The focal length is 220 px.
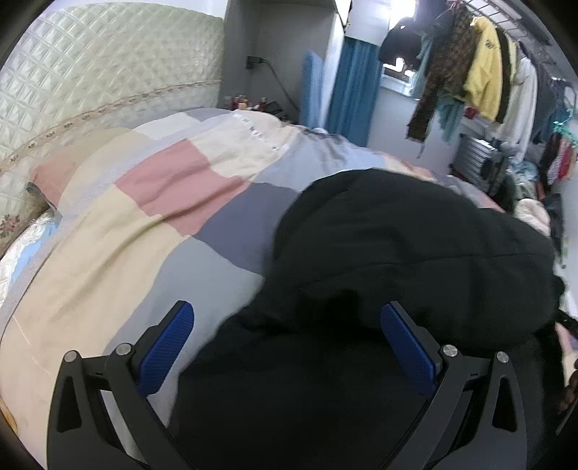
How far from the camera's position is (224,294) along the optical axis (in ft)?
0.685

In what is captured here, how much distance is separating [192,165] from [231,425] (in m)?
0.384

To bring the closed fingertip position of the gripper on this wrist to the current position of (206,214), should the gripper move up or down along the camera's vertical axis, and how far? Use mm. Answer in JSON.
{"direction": "up", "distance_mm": 69}

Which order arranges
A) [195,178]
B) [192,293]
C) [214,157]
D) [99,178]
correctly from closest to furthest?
1. [192,293]
2. [99,178]
3. [195,178]
4. [214,157]

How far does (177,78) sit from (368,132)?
1697mm

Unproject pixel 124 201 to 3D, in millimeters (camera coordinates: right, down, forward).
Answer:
(-224, -51, 246)

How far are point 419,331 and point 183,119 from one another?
1.909 feet

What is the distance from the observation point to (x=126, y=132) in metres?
0.338

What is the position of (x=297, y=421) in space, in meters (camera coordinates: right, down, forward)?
(0.007, 0.115, 0.105)

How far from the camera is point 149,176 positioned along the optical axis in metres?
0.289

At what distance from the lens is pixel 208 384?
12.2cm

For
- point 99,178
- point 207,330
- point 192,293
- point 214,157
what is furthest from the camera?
point 214,157

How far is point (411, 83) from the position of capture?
1159mm

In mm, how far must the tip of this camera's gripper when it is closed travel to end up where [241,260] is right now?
133

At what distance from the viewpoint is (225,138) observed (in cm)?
44.9

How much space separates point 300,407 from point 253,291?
0.130 meters

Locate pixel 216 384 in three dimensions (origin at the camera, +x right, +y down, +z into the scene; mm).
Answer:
(-48, 100, 123)

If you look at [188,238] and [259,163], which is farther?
[259,163]

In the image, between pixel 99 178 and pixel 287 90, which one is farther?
pixel 287 90

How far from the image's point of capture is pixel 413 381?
65mm

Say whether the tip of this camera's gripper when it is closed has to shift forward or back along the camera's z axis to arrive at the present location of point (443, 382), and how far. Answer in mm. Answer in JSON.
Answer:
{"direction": "back", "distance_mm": 84}

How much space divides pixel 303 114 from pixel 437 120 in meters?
1.574

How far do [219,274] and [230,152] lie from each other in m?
0.317

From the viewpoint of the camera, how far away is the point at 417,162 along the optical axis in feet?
6.058

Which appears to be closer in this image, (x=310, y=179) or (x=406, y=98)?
(x=310, y=179)

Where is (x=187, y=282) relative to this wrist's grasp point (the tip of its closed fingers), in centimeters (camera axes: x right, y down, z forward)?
(-9.9, 0.9, 7.5)

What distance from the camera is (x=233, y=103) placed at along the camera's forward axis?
3.331 feet
